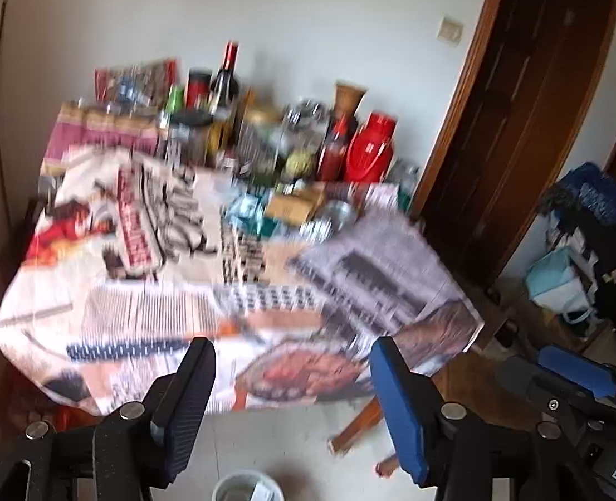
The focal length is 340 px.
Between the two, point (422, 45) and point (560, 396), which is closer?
point (560, 396)

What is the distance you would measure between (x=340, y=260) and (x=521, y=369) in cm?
46.7

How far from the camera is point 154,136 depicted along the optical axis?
0.69 meters

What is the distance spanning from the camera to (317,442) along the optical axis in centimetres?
102.2

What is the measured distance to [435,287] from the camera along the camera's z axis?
605mm

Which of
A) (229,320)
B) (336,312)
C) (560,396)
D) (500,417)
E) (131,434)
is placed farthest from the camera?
(500,417)

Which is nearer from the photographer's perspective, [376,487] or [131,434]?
[131,434]

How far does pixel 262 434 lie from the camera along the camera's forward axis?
3.279 feet

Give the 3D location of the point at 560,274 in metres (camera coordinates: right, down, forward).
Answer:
(1.149, 0.100, 1.239)

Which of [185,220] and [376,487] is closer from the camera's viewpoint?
[185,220]

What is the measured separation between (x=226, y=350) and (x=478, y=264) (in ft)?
6.45

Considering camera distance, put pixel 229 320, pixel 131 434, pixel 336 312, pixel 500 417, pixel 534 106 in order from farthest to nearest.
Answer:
1. pixel 534 106
2. pixel 500 417
3. pixel 336 312
4. pixel 229 320
5. pixel 131 434

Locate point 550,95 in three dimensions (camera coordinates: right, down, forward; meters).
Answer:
(1.291, -0.826, 1.337)

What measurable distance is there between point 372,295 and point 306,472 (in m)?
0.74

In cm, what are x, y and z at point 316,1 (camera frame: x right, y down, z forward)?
(3.3, -71.9, 79.7)

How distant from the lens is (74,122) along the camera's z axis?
58.9 cm

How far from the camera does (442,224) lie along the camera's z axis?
219.6 centimetres

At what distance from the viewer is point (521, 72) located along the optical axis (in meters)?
1.46

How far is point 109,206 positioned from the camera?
21.89 inches

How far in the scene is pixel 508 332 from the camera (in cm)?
152.2

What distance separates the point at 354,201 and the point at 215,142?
356 millimetres

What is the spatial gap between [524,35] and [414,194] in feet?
4.18

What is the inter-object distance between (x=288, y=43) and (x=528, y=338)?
182.6 cm
